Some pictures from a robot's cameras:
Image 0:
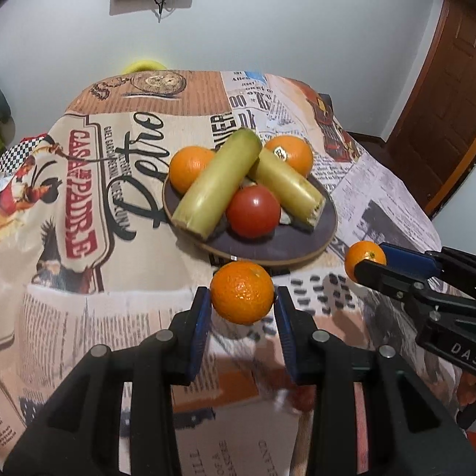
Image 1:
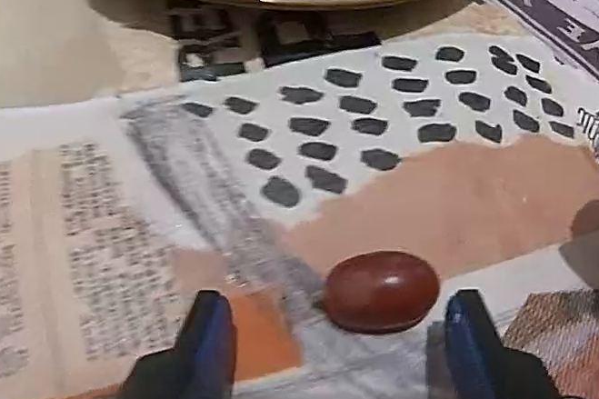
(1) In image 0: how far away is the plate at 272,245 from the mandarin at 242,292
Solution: I get 107 mm.
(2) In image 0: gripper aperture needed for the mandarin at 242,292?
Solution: 34 mm
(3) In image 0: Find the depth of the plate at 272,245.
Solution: Close to 212 mm.
